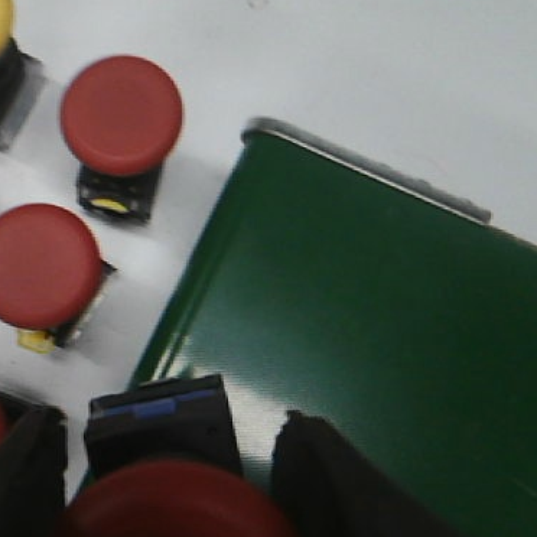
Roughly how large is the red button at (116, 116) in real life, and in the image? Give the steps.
Real span ≈ 3.7 cm
Opposite edges: (61, 116), (182, 116)
Span in the image = 182 − 61 = 121 px
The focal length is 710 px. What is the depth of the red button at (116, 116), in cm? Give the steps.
Distance from the camera = focal length × real span ÷ span in the image = 710 × 3.7 ÷ 121 = 21.7 cm
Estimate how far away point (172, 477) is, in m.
0.098
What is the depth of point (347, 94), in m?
0.297
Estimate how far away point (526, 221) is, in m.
0.292
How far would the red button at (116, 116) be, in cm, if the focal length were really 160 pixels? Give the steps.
Distance from the camera = focal length × real span ÷ span in the image = 160 × 3.7 ÷ 121 = 4.9 cm
